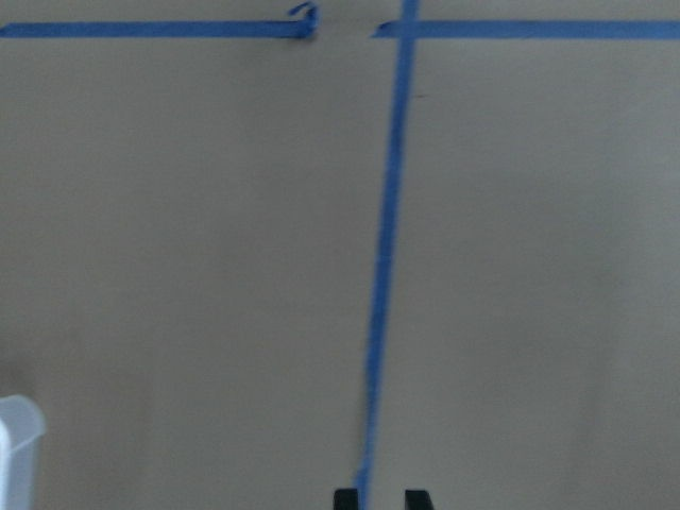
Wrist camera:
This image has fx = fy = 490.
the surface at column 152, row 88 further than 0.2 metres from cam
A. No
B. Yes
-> B.
